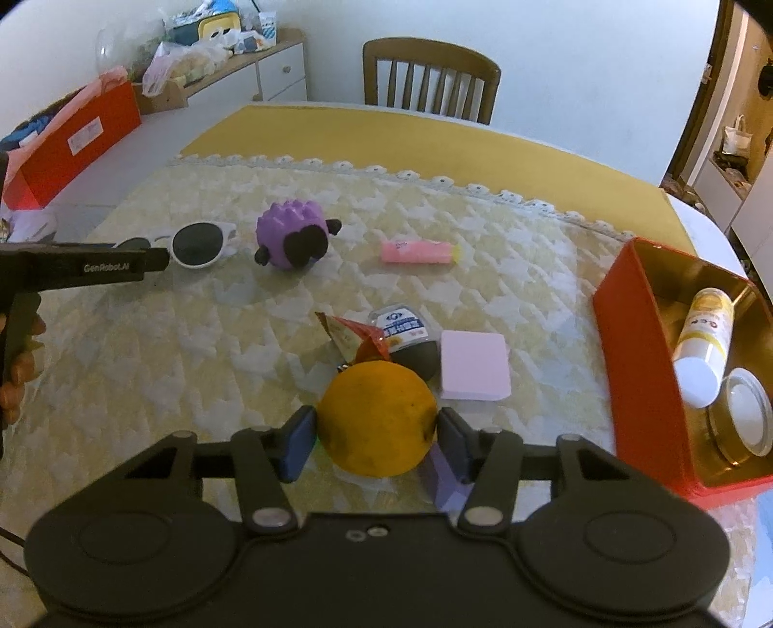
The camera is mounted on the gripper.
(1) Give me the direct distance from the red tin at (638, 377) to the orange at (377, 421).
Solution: It's about 0.163 m.
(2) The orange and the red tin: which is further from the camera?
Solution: The more distant is the red tin.
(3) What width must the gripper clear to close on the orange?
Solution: Looks like 0.044 m.
